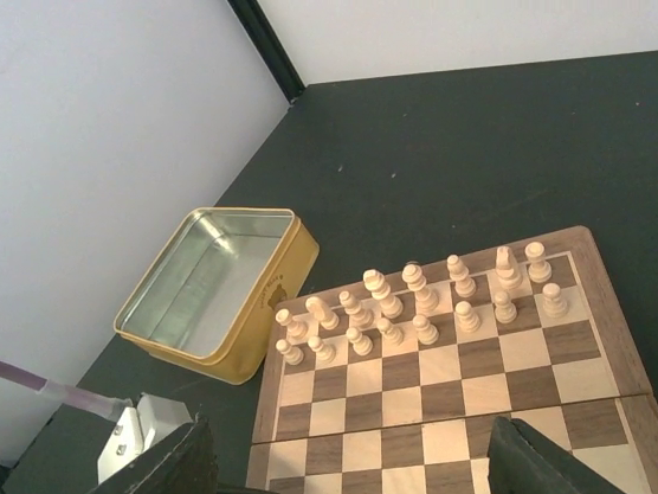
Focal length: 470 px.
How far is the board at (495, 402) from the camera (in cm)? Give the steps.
True size ≈ 28.5 cm
Edge pixels: (254, 436), (647, 381)
Size in pixels = sqrt((647 - 254)^2 + (436 - 381)^2) = 397 px
Depth = focal length * true size / size in pixels = 470 * 28.5 / 397 = 33.7 cm
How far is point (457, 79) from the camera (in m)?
0.602
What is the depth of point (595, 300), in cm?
32.2
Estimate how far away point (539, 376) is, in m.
0.310
